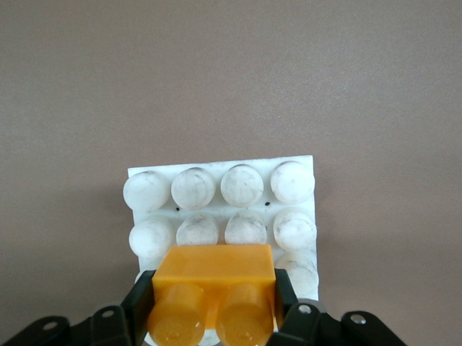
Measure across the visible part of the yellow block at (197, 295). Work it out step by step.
Real size ≈ 5.8 cm
Edge pixels: (154, 295), (273, 295)
Size in pixels = 273 - 154 = 119 px
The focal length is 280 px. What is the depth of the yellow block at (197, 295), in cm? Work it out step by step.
Depth = focal length · real size / size in pixels = 280 · 5.8 / 119 = 13.6 cm
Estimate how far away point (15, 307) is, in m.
0.22
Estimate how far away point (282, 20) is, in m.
0.18
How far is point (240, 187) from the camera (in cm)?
17.4
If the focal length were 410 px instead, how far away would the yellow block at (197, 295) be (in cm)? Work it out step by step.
Depth = focal length · real size / size in pixels = 410 · 5.8 / 119 = 20.0 cm
